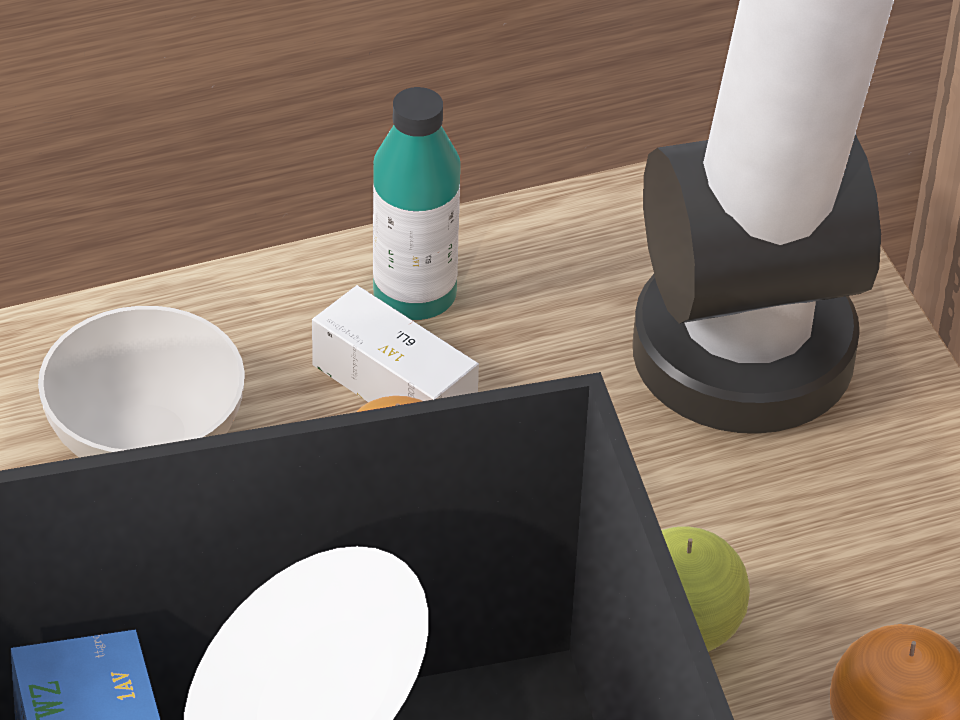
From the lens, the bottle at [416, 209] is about 1.87 m away.
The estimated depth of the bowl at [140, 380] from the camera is 1.88 m.
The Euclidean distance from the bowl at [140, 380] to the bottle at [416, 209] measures 0.20 m.
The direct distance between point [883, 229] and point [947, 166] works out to 0.94 m.
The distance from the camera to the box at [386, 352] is 1.86 m.
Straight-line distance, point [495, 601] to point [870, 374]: 0.34 m.
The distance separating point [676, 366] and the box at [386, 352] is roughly 0.18 m.
